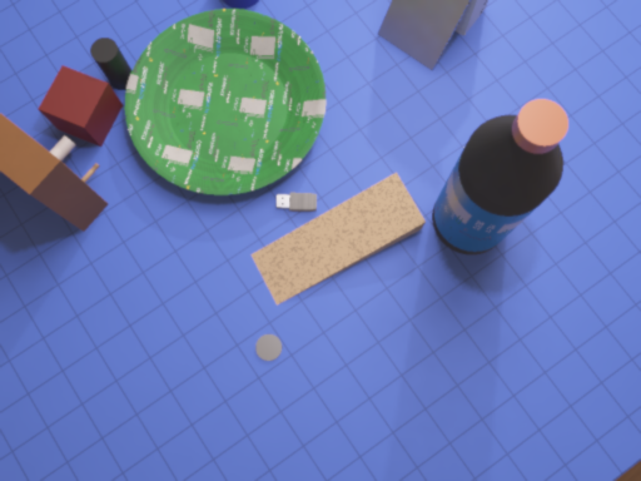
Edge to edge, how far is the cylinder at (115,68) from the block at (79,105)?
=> 12 millimetres
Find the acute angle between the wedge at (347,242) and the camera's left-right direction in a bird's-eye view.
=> 28 deg
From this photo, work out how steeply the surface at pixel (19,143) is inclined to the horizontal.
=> 0 deg
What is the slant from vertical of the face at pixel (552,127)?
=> 90 deg
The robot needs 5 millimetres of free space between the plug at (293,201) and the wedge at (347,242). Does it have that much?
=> Yes
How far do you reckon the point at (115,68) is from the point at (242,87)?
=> 115 millimetres
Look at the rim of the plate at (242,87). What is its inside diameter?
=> 178 millimetres
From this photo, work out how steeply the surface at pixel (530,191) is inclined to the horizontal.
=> 64 deg
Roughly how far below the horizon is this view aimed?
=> 76 deg
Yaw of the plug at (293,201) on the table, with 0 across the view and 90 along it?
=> 2 deg
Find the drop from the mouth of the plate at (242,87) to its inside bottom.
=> 18 millimetres
